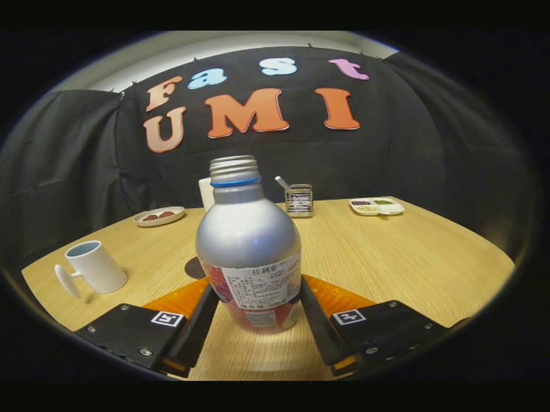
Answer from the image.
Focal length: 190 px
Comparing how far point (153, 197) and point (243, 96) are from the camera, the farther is point (153, 197).
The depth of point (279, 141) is 794 millimeters.
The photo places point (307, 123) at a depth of 760 millimeters.
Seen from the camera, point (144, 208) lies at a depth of 844 millimeters.
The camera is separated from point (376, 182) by 819 millimeters.
